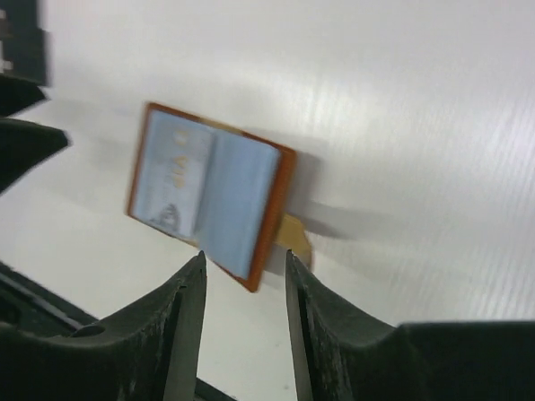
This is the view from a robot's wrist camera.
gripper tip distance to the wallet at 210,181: 14 centimetres.
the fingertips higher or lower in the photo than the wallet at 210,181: Lower.
